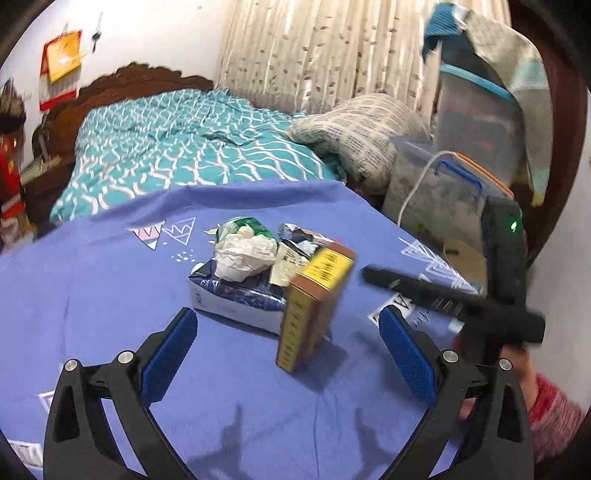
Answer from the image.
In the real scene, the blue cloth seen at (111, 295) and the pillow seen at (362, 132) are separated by 77.6 cm, point to point.
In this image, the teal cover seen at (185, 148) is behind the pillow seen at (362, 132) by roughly 13.6 cm.
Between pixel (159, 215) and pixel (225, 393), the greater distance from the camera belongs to pixel (159, 215).
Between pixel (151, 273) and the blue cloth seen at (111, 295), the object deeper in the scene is pixel (151, 273).
